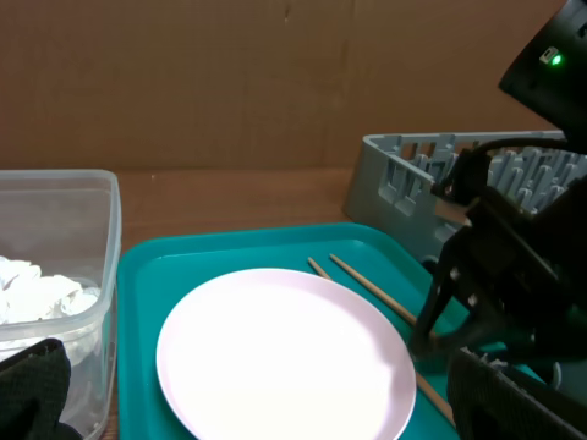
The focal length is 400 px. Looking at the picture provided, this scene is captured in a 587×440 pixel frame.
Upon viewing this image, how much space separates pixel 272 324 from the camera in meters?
0.334

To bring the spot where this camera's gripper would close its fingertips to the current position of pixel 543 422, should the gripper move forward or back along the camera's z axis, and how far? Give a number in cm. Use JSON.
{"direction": "back", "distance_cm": 2.6}

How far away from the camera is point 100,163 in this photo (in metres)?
0.561

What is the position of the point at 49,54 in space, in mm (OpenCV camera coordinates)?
(-308, -209, 474)

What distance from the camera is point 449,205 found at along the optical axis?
0.999ft

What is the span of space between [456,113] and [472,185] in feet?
1.635

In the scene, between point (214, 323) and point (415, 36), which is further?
point (415, 36)

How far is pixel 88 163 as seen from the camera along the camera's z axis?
21.87 inches

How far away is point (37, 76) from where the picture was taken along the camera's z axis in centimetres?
48.1

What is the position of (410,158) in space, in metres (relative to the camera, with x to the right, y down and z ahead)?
(0.162, -0.087, 0.571)

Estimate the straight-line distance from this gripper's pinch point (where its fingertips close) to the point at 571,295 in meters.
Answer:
0.191

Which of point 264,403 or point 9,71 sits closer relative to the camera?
point 264,403

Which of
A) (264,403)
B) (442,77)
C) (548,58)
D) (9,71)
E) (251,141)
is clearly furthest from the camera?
(442,77)

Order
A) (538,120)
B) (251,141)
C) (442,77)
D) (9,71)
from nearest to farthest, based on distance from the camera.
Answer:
(9,71) < (251,141) < (442,77) < (538,120)

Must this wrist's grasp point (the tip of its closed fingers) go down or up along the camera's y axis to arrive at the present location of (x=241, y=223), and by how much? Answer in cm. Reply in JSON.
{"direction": "up", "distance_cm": 3.0}

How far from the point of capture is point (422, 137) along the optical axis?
565 mm

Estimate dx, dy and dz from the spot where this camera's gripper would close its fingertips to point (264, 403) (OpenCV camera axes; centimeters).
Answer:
(-1.1, 9.1, 17.3)

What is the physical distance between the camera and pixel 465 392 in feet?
0.301

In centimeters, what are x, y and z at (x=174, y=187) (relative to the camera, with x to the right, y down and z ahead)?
(-16.8, -4.5, 54.5)

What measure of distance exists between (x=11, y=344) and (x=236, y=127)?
0.475 m

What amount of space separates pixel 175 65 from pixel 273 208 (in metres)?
0.237

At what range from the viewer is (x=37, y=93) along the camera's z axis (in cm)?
49.0

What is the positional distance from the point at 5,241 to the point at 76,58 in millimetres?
282

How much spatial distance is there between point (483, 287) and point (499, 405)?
0.583ft

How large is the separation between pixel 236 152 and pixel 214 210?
0.494 feet

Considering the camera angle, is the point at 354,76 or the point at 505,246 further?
the point at 354,76

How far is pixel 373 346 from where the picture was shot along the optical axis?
1.067ft
